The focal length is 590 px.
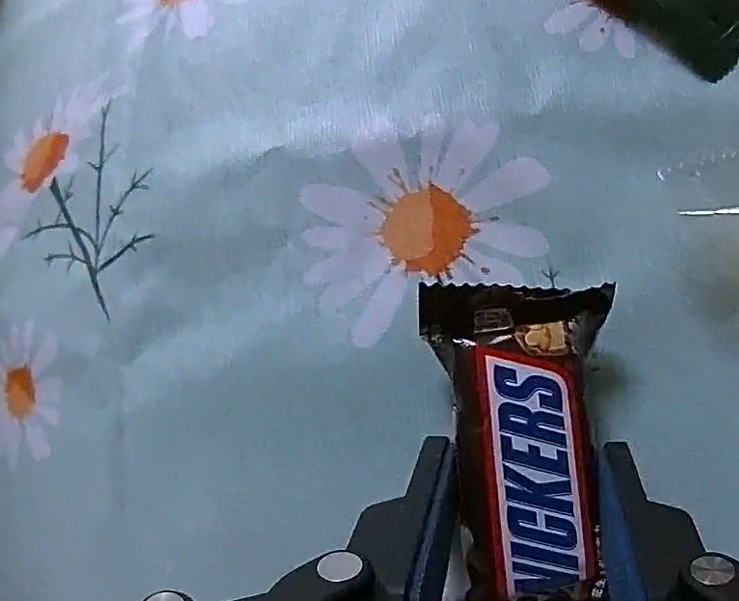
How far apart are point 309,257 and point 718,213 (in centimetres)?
10.4

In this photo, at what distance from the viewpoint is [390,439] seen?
0.132 metres

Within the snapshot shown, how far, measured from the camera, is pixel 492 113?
148 mm

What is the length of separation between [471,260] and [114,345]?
9.8 cm

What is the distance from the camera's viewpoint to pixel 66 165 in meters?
0.173

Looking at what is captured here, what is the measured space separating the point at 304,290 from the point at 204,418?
40 mm

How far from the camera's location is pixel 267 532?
5.20 inches

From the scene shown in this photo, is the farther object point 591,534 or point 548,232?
point 548,232

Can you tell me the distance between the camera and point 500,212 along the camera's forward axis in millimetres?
141

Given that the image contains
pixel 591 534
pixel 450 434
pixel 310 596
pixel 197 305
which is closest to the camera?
pixel 310 596

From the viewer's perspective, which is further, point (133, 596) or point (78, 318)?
point (78, 318)

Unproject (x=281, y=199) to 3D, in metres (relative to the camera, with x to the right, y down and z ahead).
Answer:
(-0.023, -0.026, 0.153)

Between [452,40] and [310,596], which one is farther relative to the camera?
[452,40]

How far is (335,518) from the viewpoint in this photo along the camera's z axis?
0.130 meters

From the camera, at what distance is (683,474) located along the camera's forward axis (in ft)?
0.382

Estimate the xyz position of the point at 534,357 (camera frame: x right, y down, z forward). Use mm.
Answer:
(33, 11, 115)

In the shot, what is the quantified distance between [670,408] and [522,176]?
0.220ft

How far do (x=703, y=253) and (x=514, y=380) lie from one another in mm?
61

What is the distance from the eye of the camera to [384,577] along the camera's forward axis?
0.265 feet

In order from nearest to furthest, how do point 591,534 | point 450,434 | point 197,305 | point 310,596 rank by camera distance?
point 310,596, point 591,534, point 450,434, point 197,305

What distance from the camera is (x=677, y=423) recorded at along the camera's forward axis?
119mm

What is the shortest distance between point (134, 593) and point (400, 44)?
0.543 ft

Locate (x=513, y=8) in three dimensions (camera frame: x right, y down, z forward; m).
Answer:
(0.038, -0.087, 0.158)
